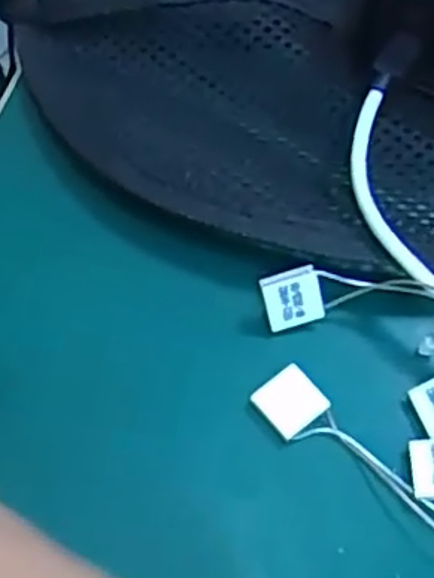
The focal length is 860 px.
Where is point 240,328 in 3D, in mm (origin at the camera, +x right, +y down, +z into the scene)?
(7, 11, 245)

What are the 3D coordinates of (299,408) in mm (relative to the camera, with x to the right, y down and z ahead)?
(22, 32, 228)

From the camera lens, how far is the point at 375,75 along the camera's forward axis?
0.256 m

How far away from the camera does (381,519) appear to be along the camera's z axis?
22.1 centimetres

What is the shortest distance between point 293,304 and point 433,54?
0.087m

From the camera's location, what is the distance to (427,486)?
0.220m

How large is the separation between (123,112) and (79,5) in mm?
45

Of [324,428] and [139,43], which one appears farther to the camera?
[139,43]

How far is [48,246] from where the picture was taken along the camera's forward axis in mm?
255

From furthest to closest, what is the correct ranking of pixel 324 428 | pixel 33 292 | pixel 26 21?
pixel 26 21 > pixel 33 292 > pixel 324 428

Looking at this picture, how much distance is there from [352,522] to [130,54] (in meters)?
0.159

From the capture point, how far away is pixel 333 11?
0.946 ft

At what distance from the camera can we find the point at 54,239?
0.255m

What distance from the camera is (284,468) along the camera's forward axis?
22.9 cm

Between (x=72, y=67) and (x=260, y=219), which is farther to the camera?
(x=72, y=67)

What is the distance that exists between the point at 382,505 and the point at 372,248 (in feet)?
0.229

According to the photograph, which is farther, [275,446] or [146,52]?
[146,52]

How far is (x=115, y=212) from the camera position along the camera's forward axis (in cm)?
25.1

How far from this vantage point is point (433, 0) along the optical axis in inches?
9.70

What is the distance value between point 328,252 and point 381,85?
54 mm

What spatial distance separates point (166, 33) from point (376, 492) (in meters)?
0.157

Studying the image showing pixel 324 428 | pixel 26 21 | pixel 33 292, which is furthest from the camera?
pixel 26 21

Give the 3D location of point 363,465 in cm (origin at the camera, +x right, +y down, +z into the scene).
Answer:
(3.8, 4.7, 22.6)
